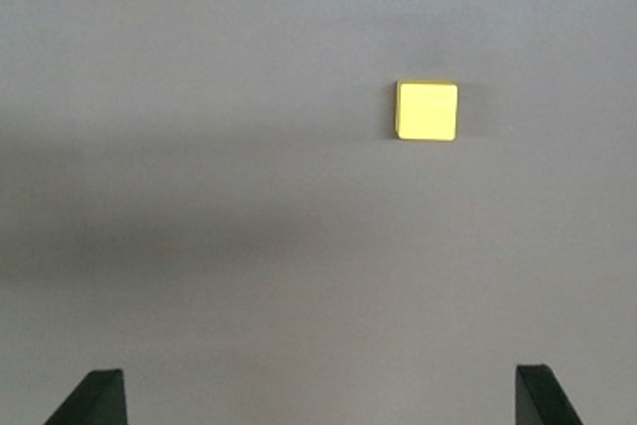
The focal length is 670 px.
How far above or below the gripper's pointing line is the yellow block in the wrist camera image?
Answer: Up by 0.042 m.
Does aligning the hand with the yellow block involve moving right?
Answer: Yes.
From the fingertips, how far forward (along the gripper axis) is the yellow block?
Answer: ~0.431 m.
